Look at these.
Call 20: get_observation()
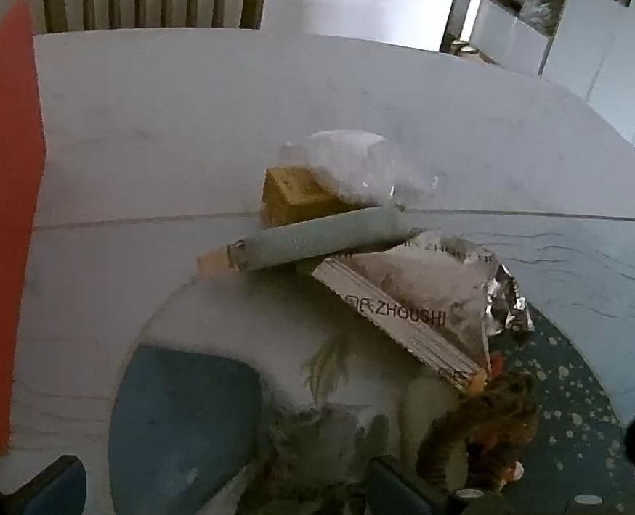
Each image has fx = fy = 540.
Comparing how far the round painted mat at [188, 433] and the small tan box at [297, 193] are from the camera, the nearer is the round painted mat.
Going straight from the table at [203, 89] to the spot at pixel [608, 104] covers 226.3 cm.
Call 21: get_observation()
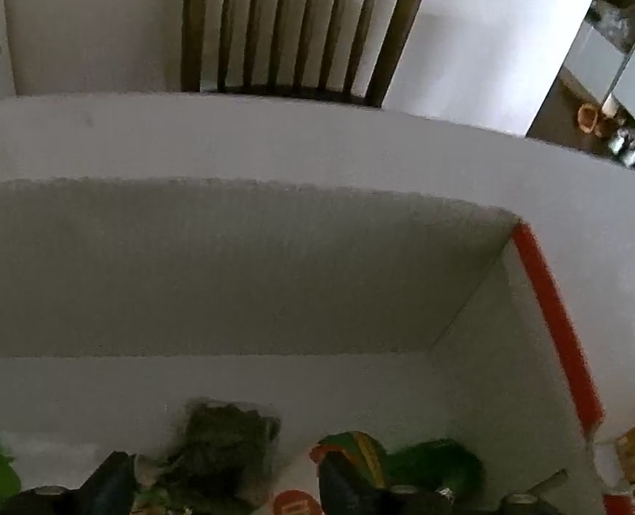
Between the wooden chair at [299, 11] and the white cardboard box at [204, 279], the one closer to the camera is the white cardboard box.
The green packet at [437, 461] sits 23.2 cm from the camera.
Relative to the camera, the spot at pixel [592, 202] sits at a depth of 46.8 cm.
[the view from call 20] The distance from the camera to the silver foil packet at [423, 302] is 22.4 cm.
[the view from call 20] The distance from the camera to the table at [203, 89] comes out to 39.9 cm.
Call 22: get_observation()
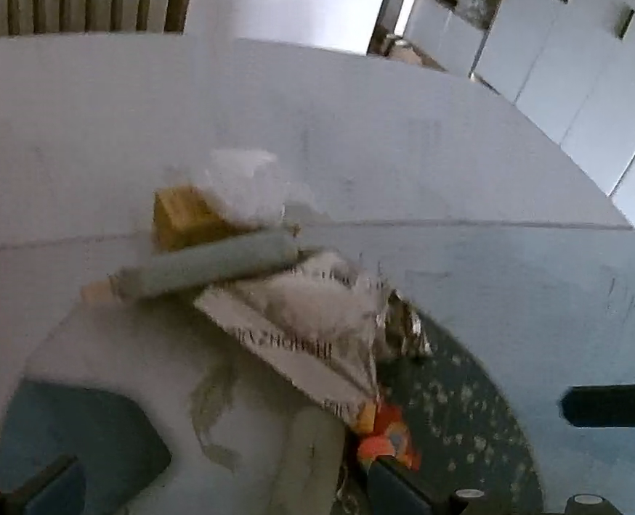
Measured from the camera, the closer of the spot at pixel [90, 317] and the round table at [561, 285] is the spot at pixel [90, 317].
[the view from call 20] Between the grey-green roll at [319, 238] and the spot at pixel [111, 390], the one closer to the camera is the spot at pixel [111, 390].
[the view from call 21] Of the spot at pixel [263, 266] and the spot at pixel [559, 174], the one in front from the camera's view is the spot at pixel [263, 266].
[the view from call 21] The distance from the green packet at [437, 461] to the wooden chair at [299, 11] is 92.4 cm.
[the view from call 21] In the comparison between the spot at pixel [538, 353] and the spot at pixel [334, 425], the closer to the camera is the spot at pixel [538, 353].
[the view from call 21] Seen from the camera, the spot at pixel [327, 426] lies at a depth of 25.5 cm.
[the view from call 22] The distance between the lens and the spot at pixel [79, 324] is 22.6 cm.
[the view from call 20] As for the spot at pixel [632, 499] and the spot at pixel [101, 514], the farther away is the spot at pixel [632, 499].
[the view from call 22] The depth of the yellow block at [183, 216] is 24.9 cm.
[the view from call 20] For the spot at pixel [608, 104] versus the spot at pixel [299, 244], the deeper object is the spot at pixel [608, 104].
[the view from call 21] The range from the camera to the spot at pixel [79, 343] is 23.6 cm.
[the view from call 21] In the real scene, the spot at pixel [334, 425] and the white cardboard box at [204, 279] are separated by 9.7 cm, point to point.
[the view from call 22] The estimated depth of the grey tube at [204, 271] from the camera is 22.3 cm.
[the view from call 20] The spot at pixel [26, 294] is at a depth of 22.4 cm.
